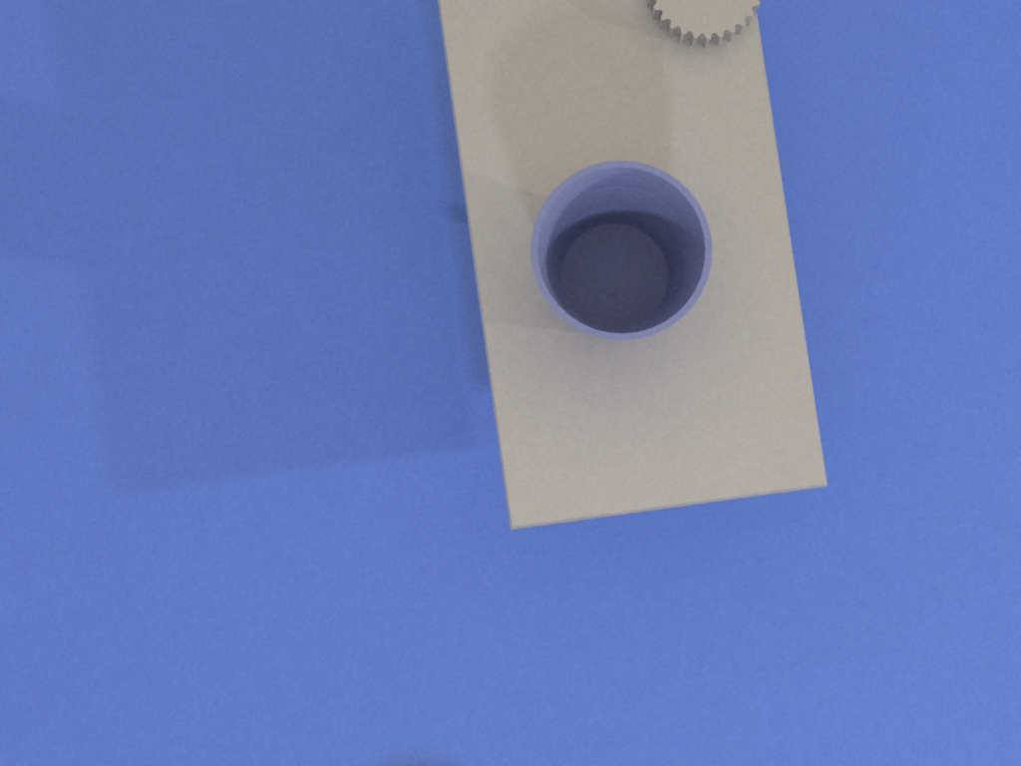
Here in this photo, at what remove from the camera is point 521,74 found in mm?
1368

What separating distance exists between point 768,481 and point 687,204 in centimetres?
14.3

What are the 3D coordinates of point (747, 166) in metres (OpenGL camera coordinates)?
(0.108, 0.099, -1.364)

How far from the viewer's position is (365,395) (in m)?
1.441

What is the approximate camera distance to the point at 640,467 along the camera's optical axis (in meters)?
1.349

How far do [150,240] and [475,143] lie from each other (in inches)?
7.24

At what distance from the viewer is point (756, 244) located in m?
1.360

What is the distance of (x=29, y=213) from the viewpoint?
1.449 metres

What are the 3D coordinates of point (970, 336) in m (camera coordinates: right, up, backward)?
(0.223, 0.022, -1.445)

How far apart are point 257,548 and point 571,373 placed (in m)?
0.188

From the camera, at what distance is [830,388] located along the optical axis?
1442 millimetres

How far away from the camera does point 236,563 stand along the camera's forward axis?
143.2 centimetres

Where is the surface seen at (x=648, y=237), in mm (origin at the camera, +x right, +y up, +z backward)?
(63, 66, -1356)

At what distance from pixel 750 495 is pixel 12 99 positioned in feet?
1.354

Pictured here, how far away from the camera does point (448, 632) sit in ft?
4.686

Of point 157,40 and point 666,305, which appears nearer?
point 666,305

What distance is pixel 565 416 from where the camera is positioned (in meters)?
1.351

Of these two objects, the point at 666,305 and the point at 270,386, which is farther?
the point at 270,386

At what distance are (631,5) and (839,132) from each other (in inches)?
5.64

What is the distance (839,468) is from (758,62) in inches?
8.07
